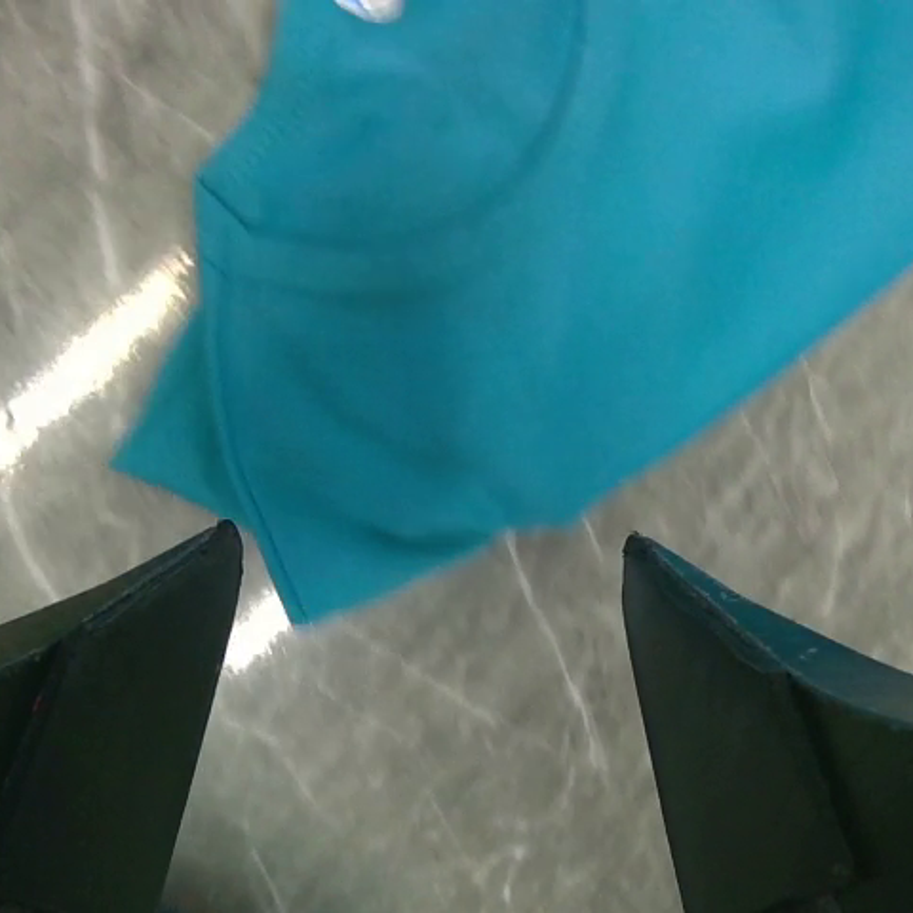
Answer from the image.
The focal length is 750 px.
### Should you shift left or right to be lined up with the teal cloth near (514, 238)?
Right

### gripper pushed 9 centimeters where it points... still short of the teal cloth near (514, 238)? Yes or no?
Yes

